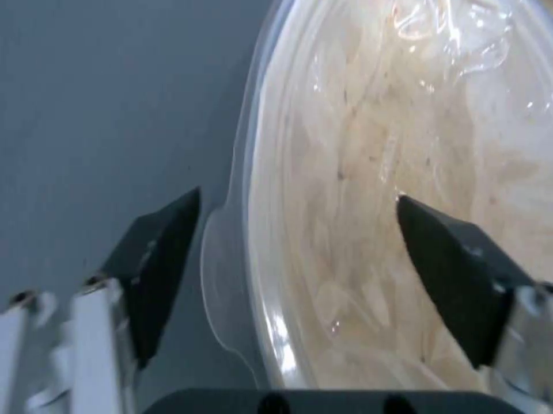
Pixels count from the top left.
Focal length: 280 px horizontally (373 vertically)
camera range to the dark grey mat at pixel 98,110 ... 15.0 centimetres.
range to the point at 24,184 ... 13.1 centimetres.
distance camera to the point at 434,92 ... 16.1 centimetres.
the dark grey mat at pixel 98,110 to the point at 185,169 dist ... 5.2 centimetres.
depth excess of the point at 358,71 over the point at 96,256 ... 3.0 centimetres.
